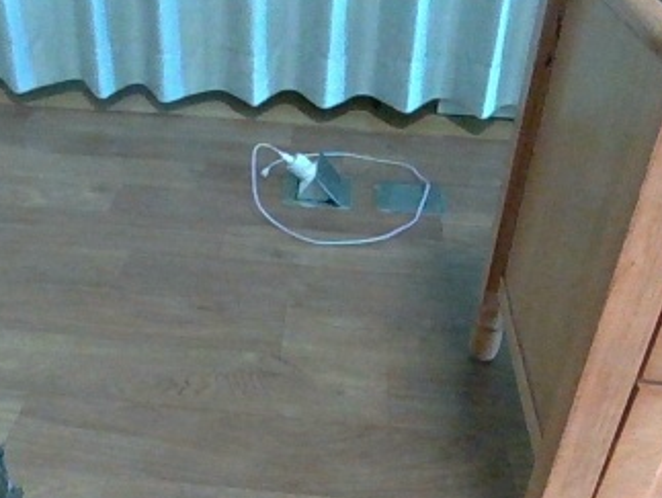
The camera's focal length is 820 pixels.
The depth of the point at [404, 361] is 1.05 metres.
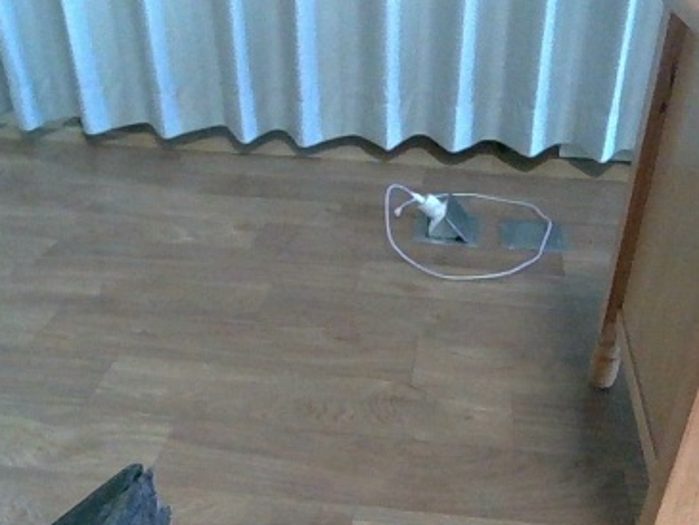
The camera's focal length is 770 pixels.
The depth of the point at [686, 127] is 0.68 metres.
